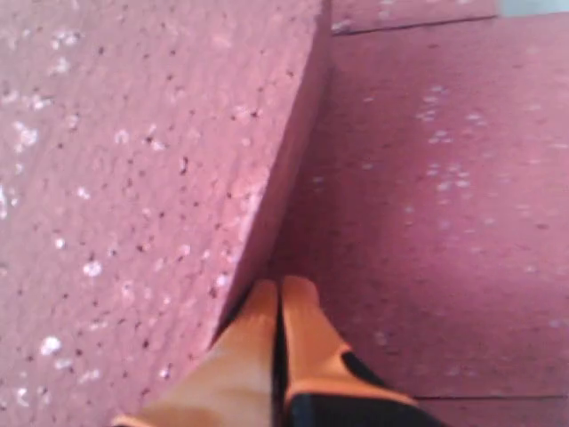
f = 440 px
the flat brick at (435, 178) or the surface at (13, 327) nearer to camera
The surface at (13, 327)
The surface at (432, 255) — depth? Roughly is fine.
About 14 cm
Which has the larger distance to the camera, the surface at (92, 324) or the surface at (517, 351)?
The surface at (517, 351)
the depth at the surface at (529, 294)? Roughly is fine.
About 13 cm
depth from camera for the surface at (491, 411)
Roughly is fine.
About 13 cm
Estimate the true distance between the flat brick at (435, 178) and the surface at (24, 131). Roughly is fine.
About 12 cm
